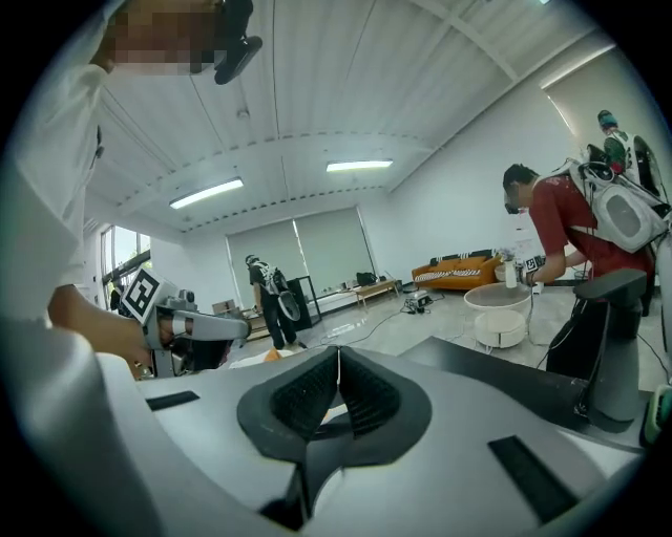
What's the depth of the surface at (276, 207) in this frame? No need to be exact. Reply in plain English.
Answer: Along the camera's viewing axis, the surface at (276, 207) is 366 centimetres out.
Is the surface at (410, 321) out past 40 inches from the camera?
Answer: Yes
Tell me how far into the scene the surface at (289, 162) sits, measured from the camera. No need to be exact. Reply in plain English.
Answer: Relative to the camera, the surface at (289, 162) sits at a depth of 227 centimetres.
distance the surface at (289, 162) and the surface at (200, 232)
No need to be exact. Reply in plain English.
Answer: The estimated distance from the surface at (200, 232) to the surface at (289, 162) is 295 centimetres.
